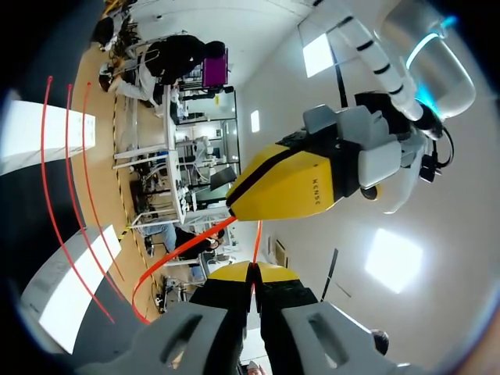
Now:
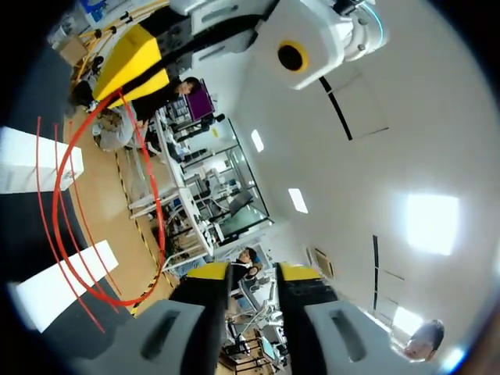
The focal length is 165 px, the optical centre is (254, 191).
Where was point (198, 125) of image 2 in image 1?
[205, 90]
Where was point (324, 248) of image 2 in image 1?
[285, 243]
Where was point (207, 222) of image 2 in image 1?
[186, 189]
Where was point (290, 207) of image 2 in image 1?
hidden
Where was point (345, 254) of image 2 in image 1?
[304, 255]
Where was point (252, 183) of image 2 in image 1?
[236, 158]
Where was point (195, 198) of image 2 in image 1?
[180, 160]
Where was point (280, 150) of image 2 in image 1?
[275, 139]
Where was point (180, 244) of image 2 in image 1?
[153, 203]
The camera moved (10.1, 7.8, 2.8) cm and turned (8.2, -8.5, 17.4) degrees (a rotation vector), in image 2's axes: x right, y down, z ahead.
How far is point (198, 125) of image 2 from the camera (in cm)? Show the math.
Match in image 1: (205, 90)
Lens distortion: too large to triangulate
Depth ≈ 291.2 cm
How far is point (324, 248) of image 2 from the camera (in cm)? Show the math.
Match in image 1: (285, 243)
Lens distortion: too large to triangulate
Depth ≈ 326.1 cm
